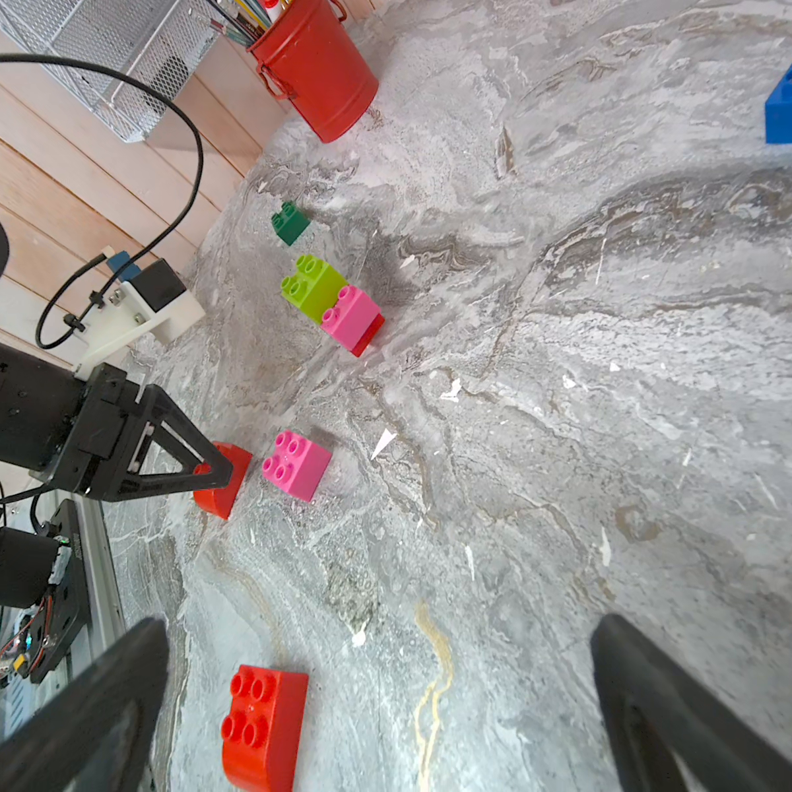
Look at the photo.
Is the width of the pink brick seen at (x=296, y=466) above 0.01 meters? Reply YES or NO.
YES
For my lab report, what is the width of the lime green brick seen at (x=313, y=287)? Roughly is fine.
approx. 0.03 meters
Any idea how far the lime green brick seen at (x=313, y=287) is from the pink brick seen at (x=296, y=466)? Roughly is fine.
approx. 0.10 meters
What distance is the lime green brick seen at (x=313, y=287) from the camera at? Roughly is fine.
approx. 0.28 meters
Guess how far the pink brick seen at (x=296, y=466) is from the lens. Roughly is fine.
approx. 0.27 meters
